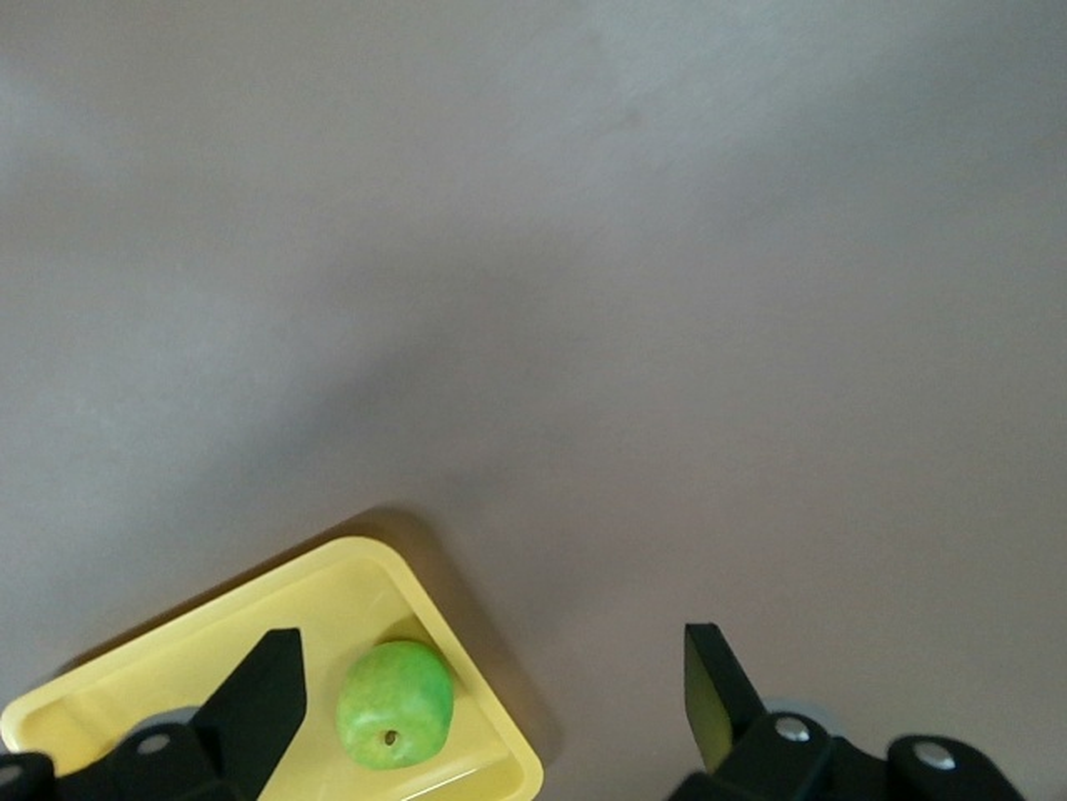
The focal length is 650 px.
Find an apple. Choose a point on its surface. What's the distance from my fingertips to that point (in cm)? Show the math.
Where the fingertips would meet: pixel (495, 638), depth ≈ 16.4 cm
Apple: pixel (395, 703), depth ≈ 41.5 cm
Ahead = object depth - fingertip depth = 41.5 - 16.4 = 25.1 cm
Right of the fingertips ≈ -8.1 cm
Down from the fingertips ≈ 13.4 cm
Total distance = √(ahead² + right² + down²) = √(25.1² + (-8.1)² + 13.4²) = 29.6 cm
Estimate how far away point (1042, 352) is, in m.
0.419
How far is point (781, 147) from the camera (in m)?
0.378
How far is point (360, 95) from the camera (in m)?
0.366
